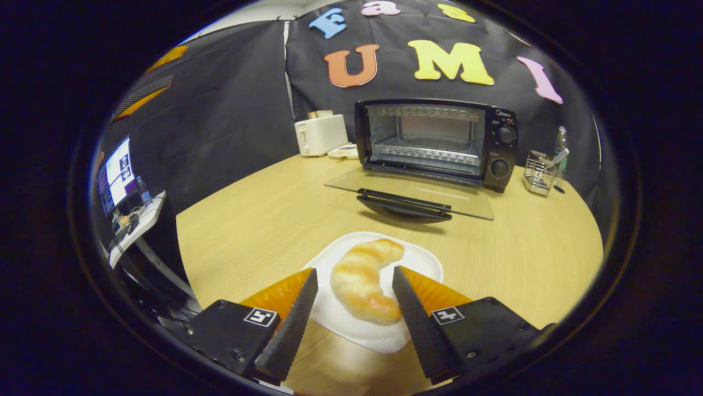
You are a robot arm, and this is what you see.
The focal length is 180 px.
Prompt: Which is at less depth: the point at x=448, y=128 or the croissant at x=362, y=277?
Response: croissant at x=362, y=277

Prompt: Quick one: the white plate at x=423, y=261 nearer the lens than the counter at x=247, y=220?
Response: Yes.

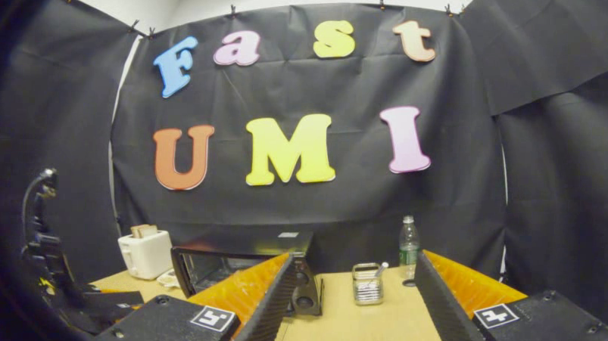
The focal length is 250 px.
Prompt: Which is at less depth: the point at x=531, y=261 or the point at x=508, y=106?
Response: point at x=531, y=261

